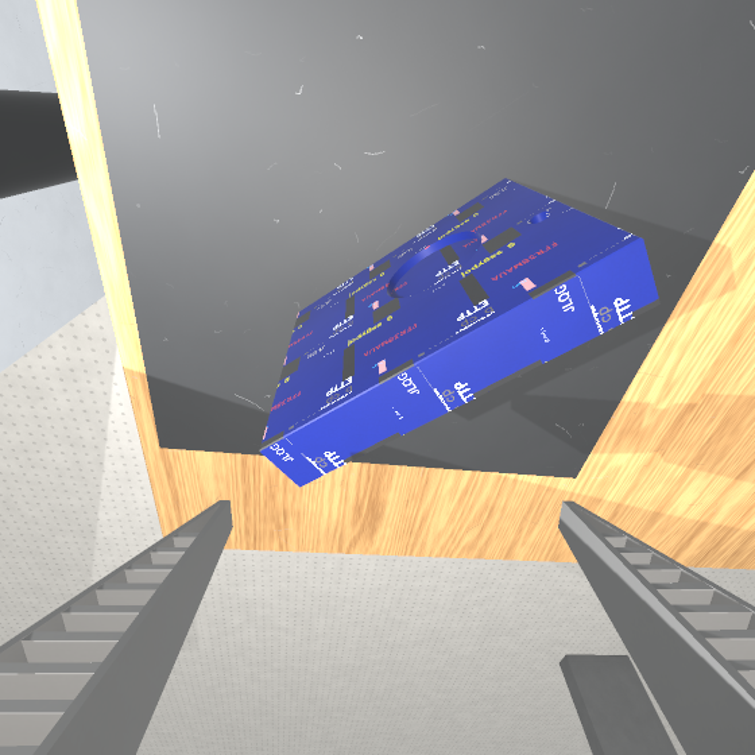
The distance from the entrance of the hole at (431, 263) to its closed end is 0.4 centimeters.
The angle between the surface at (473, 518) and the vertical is 90°.
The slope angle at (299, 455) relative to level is 0°.
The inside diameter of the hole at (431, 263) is 5.1 centimeters.
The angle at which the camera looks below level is 57°.
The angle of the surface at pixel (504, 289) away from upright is 0°.
